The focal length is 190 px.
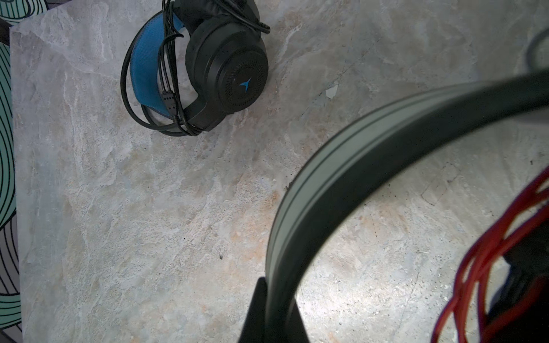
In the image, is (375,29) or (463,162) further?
(375,29)

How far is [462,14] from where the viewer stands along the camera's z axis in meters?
0.262

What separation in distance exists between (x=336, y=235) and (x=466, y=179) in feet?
0.571

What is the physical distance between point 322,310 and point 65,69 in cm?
57.1

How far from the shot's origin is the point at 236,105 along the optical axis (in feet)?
0.828

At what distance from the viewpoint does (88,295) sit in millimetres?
298

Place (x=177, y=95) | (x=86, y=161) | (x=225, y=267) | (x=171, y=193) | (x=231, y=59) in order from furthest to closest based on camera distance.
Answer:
(x=86, y=161) → (x=171, y=193) → (x=225, y=267) → (x=177, y=95) → (x=231, y=59)

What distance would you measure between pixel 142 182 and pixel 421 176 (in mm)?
402

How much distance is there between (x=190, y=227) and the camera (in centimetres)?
28.6

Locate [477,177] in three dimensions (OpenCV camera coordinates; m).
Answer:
(0.258, 0.001, 0.239)

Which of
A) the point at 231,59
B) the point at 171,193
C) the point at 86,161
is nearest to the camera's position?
the point at 231,59

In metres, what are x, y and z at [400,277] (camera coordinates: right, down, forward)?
(0.162, 0.119, 0.240)

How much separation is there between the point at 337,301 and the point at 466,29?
1.247ft

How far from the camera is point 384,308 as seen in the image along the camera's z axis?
0.239 meters

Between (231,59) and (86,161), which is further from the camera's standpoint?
(86,161)

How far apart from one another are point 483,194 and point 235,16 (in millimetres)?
352

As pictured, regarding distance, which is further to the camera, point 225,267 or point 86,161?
point 86,161

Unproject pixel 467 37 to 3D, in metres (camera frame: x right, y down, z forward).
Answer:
(0.264, -0.174, 0.258)

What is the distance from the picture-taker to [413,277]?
238 mm

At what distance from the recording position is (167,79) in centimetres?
22.5

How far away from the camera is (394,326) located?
0.236 m

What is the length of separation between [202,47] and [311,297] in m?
0.306

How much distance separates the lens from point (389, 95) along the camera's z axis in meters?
0.265
